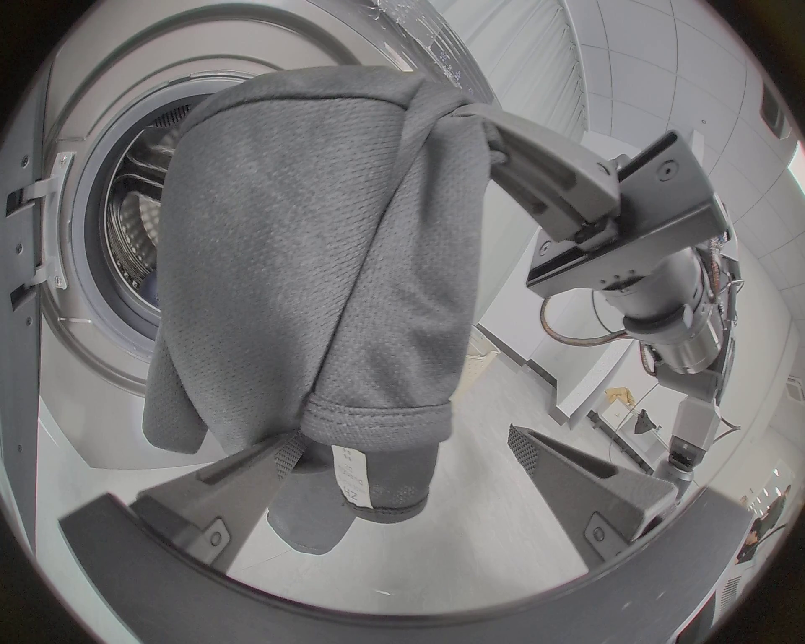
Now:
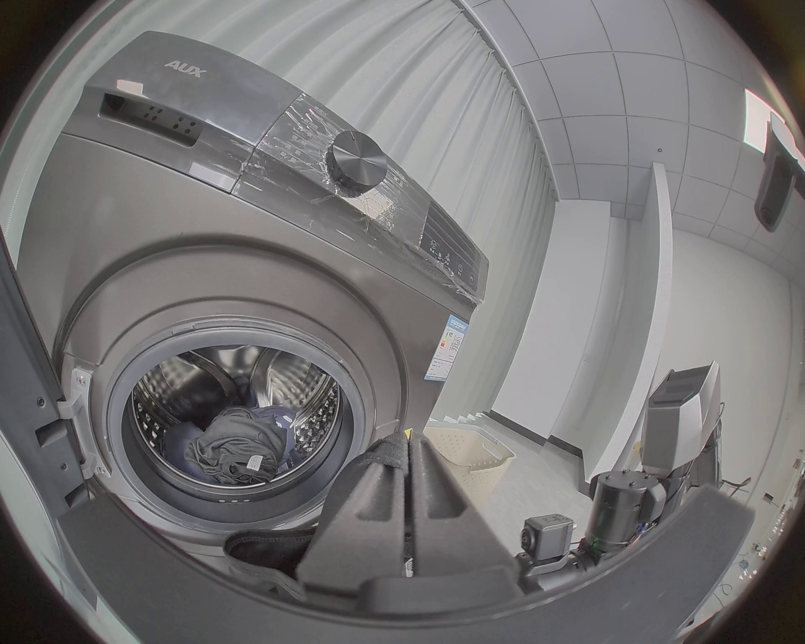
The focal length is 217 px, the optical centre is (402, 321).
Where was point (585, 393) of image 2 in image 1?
[572, 326]
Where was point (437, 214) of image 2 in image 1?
[453, 39]
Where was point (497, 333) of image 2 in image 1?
[497, 244]
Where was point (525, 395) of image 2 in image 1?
[514, 314]
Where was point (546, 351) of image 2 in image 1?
hidden
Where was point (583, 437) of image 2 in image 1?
[560, 369]
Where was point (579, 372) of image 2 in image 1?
[570, 304]
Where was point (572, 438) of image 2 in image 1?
[549, 367]
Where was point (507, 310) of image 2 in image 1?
[511, 223]
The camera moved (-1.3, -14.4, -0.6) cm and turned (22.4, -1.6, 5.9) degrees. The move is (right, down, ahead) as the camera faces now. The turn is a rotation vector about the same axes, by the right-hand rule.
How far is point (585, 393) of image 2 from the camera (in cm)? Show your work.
In image 1: (572, 326)
Lens distortion: too large to triangulate
Depth by eye ≈ 174.0 cm
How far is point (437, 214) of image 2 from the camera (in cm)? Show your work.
In image 1: (453, 39)
Lens distortion: too large to triangulate
Depth by eye ≈ 26.9 cm
